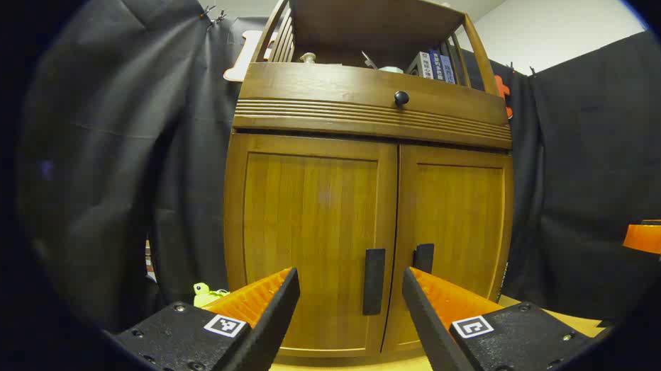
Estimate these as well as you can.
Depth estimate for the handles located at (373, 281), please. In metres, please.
Approximately 0.314 m
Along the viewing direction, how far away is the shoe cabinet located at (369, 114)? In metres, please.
Approximately 0.355 m
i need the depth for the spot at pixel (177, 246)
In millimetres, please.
Approximately 624 mm
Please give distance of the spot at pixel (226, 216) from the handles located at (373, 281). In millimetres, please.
Approximately 250 mm
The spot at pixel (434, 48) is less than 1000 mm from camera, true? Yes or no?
Yes
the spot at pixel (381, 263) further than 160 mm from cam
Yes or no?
Yes
